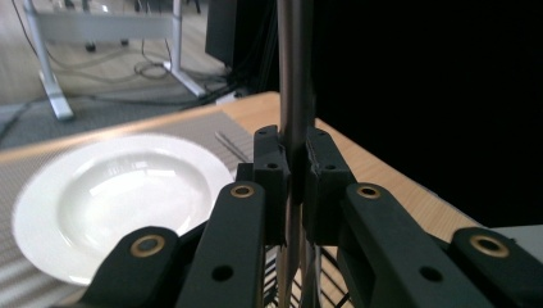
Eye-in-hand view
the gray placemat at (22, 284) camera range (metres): 0.240
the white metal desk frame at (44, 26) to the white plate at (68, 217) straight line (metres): 1.682
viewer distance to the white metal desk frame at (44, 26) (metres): 1.435
